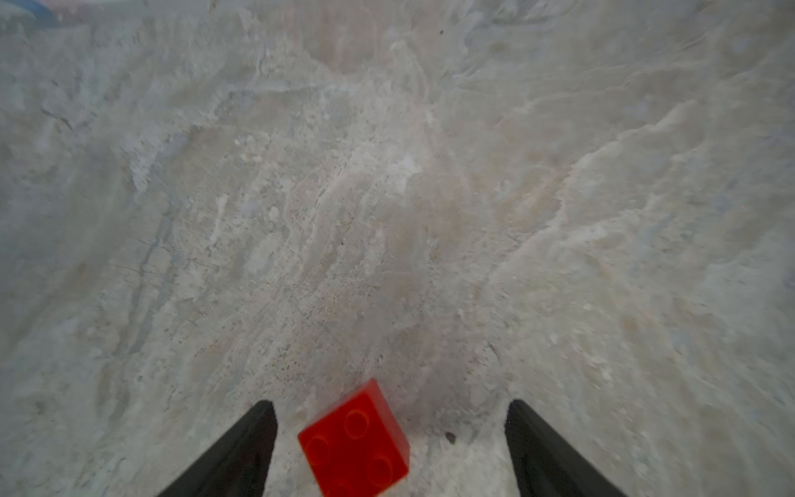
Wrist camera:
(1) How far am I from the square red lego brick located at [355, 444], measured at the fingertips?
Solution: About 0.8 inches from the square red lego brick located at [355, 444].
